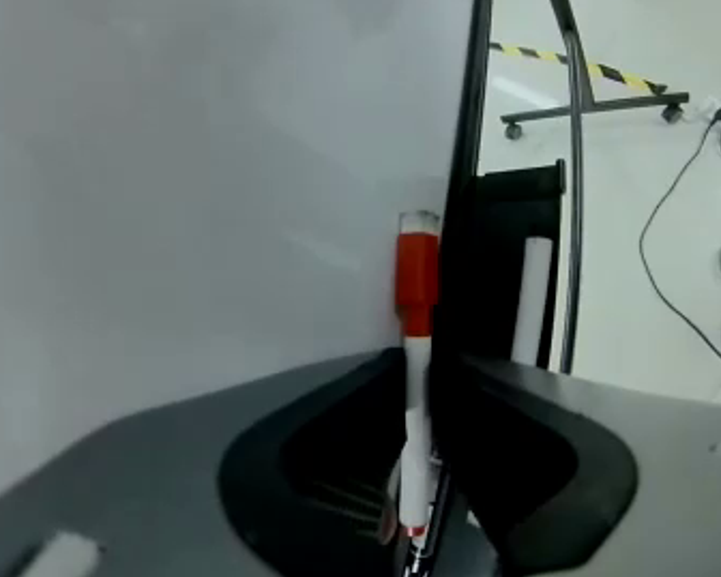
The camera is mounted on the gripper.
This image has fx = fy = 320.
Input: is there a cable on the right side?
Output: yes, a black one
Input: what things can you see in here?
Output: a marker held in a dark gripper, a big pale board, a black stand on wheels, striped tape, a white tube-like object and a black cable.
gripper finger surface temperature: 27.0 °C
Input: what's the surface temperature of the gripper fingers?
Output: 27.0 °C
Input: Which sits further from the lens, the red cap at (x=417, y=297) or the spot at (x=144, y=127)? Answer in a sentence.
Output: Of the spot at (x=144, y=127) and the red cap at (x=417, y=297), the camera is farther from the red cap at (x=417, y=297).
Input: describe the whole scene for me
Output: a dark gripper is holding an upright marker next to a large pale grey surface. to the right there's a pale floor with a black wheeled stand, some striped tape and a loose cable. a white tube-like object sits against something black in between.
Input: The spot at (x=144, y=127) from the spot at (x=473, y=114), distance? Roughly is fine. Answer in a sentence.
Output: Measured in 3D, the distance from the spot at (x=144, y=127) to the spot at (x=473, y=114) is 6 inches.
